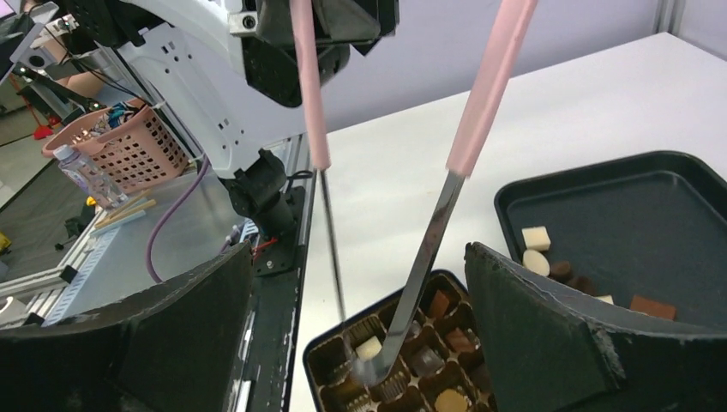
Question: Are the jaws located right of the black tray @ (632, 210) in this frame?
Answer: no

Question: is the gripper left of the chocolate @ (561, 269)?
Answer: yes

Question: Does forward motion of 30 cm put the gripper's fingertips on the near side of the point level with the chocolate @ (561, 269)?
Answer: no

